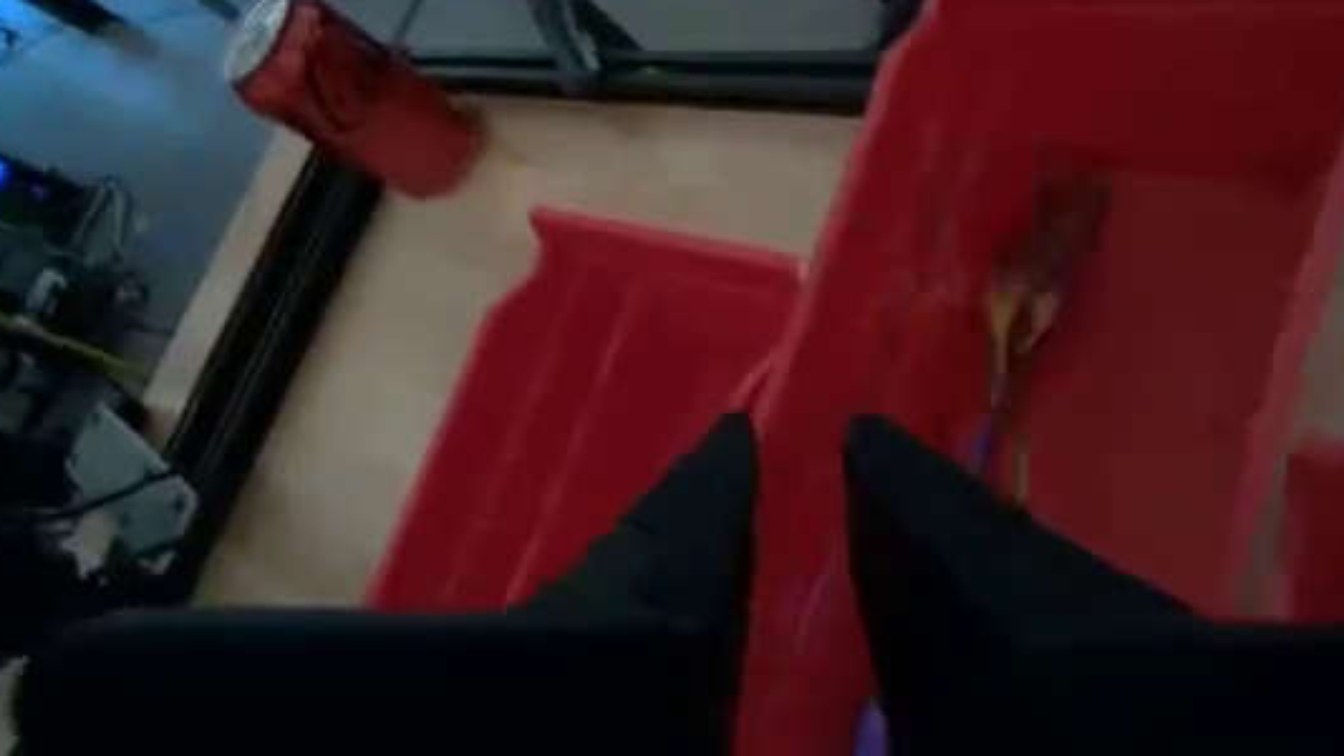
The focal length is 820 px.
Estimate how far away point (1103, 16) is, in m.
0.20
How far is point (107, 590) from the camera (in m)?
0.45
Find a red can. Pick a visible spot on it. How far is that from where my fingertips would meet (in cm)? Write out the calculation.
Where the fingertips would meet: at (792, 445), depth ≈ 10.9 cm
Red can: at (356, 89), depth ≈ 40.6 cm
Forward = object depth - fingertip depth = 40.6 - 10.9 = 29.7 cm
Right of the fingertips ≈ -18.8 cm
Down from the fingertips ≈ -12.6 cm
Straight-line distance = √(forward² + right² + down²) = √(29.7² + (-18.8)² + (-12.6)²) = 37.3 cm
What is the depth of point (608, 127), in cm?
41.0
